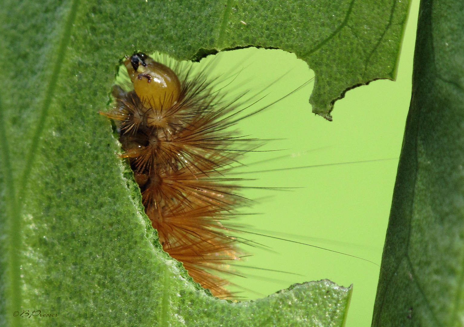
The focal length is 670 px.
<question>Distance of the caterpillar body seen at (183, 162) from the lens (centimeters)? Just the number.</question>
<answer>3.4</answer>
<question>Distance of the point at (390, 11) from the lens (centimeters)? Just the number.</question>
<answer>3.0</answer>
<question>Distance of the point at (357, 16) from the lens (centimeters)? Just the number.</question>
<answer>3.0</answer>
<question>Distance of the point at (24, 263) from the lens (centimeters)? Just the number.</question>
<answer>2.7</answer>
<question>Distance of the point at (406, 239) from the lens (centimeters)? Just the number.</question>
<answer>2.8</answer>
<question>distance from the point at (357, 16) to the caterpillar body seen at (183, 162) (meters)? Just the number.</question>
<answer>0.011</answer>
